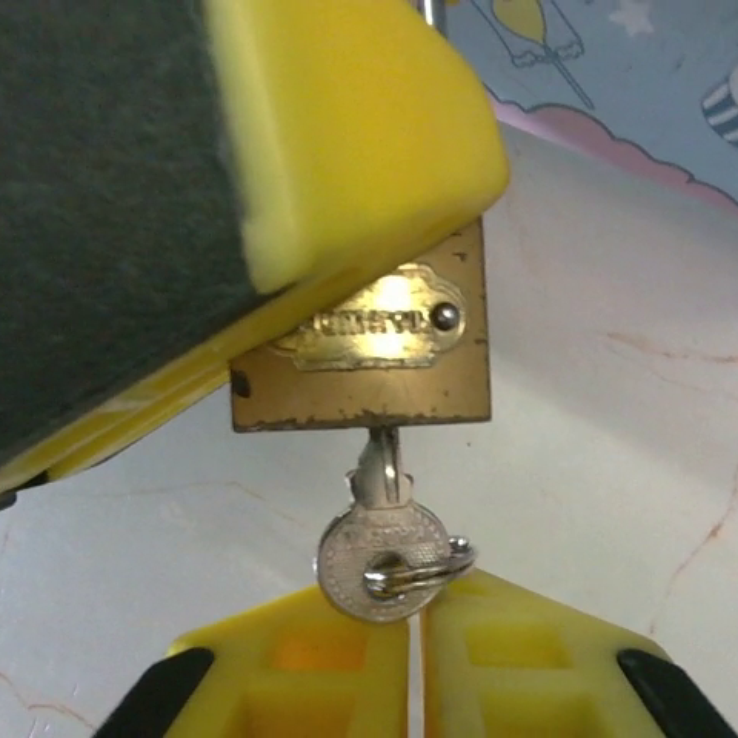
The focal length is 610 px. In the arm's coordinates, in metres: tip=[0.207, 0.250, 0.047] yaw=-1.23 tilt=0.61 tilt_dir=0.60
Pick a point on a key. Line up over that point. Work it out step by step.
Key: pixel (382, 558)
Going straight down, the gripper lands at: (444, 546)
Error right in the image ≈ 0.001 m
Error up in the image ≈ 0.009 m
Image right, in the arm's axes = (cos(yaw), sin(yaw)) = (cos(-1.23), sin(-1.23)) = (0.334, -0.942)
Image up, in the arm's axes = (-sin(yaw), cos(yaw)) = (0.942, 0.334)
Move = error right · image right + error up · image up = 0.001 · (0.334, -0.942) + 0.009 · (0.942, 0.334) = (0.009, 0.002) m
Target = tip + move = (0.207, 0.250) + (0.009, 0.002) = (0.216, 0.252) m
Distance to move = √(0.009² + 0.002²) = 0.009 m
Lined up already (within 0.02 m)? 0.009 < 0.02, so yes
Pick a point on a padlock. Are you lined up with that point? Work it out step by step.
Padlock: pixel (362, 368)
Going straight down, the gripper lands at: (444, 546)
Error right in the image ≈ 0.000 m
Error up in the image ≈ 0.030 m
Image right, in the arm's axes = (cos(yaw), sin(yaw)) = (cos(-1.23), sin(-1.23)) = (0.334, -0.942)
Image up, in the arm's axes = (-sin(yaw), cos(yaw)) = (0.942, 0.334)
Move = error right · image right + error up · image up = 0.000 · (0.334, -0.942) + 0.030 · (0.942, 0.334) = (0.028, 0.010) m
Target = tip + move = (0.207, 0.250) + (0.028, 0.010) = (0.235, 0.260) m
Distance to move = √(0.028² + 0.010²) = 0.030 m
Lined up (within 0.02 m)? 0.030 ≥ 0.02, so no
